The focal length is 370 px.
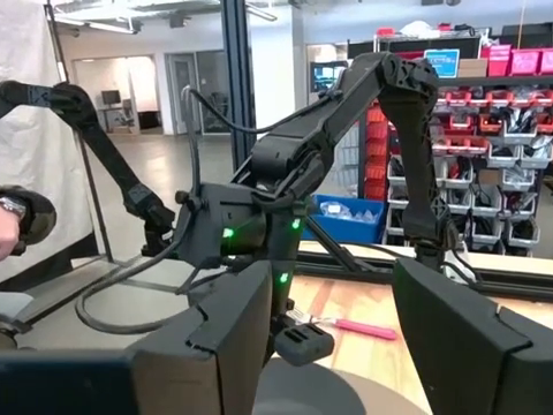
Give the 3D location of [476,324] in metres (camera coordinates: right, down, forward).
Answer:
(0.036, 0.021, 0.064)

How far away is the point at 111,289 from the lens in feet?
9.039

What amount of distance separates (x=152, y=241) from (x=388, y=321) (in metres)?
0.585

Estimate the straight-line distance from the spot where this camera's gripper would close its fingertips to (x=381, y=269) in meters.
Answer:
0.682

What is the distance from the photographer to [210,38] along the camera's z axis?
5232mm

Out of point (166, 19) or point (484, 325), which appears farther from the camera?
point (166, 19)

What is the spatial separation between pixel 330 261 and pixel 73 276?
2817 millimetres

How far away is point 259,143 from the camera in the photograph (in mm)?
402

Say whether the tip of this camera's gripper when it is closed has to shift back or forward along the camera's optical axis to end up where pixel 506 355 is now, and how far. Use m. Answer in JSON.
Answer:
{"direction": "back", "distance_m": 0.053}

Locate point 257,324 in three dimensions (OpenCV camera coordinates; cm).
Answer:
(-0.4, 2.6, 8.3)

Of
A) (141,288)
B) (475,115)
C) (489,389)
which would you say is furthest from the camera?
(141,288)

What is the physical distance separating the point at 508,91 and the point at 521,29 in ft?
10.088

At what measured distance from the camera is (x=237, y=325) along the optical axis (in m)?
0.068

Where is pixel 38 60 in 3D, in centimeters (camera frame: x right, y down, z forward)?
(-147.0, -91.0, 236.9)

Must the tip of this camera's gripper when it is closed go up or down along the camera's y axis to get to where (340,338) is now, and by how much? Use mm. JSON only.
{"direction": "down", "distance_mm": 189}

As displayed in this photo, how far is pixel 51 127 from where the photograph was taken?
2523mm

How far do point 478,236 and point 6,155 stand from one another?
2.933 m

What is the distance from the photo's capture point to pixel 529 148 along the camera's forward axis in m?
2.075

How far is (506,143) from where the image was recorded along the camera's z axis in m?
2.096

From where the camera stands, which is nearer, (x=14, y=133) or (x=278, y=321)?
(x=278, y=321)

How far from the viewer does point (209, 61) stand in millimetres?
5320

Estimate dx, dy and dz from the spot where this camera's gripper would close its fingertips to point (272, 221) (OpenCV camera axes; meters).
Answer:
(-0.019, -0.006, 0.241)

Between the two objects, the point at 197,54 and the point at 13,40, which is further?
the point at 197,54

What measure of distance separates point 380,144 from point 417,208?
2.193 metres

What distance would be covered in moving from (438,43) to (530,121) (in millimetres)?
1491

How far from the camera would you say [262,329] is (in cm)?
8.9

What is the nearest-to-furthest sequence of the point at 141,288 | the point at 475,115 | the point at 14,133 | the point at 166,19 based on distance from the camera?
the point at 475,115
the point at 14,133
the point at 141,288
the point at 166,19
